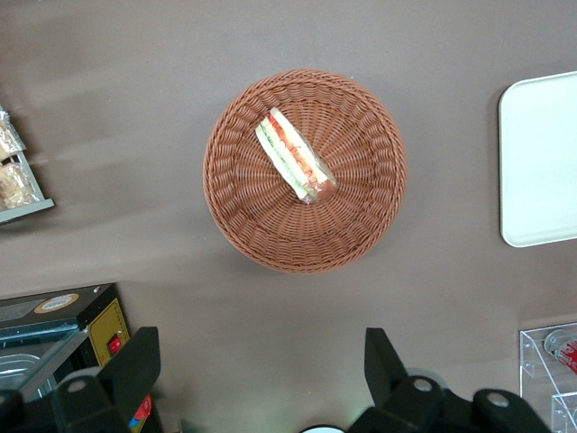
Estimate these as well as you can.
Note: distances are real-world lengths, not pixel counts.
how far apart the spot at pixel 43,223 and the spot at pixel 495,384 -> 85.8 cm
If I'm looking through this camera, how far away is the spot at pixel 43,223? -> 57.1 cm
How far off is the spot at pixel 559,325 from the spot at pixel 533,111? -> 38.7 cm
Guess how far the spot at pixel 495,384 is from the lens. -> 66.1 cm
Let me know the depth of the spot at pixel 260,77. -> 52.1 cm
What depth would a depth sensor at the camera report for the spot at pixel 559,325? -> 63.2 cm
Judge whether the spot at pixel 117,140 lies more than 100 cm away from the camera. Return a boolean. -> false
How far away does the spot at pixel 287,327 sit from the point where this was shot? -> 62.5 cm
